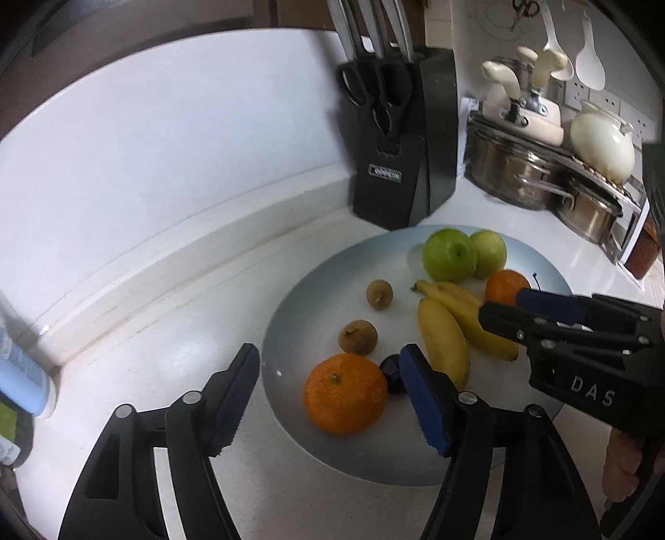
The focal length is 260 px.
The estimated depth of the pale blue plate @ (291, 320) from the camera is 18.8 centimeters.
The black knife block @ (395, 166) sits 25.5 centimeters from the camera.
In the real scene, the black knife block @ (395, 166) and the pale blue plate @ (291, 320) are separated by 19.7 centimeters, point to point.
